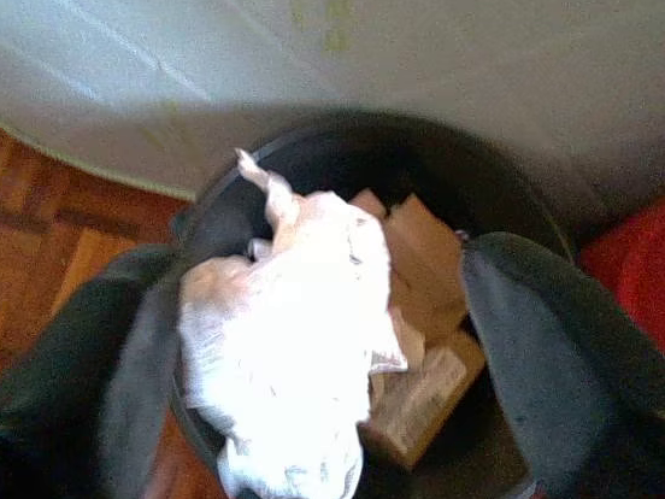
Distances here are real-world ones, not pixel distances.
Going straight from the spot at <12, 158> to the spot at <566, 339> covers 81.9cm.
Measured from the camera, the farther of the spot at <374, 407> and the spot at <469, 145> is the spot at <374, 407>.
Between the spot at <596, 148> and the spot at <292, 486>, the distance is 30.2cm.
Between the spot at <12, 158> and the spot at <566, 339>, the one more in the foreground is the spot at <566, 339>.
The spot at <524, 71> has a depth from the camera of 28.8cm.
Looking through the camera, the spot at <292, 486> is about 29.5cm away.
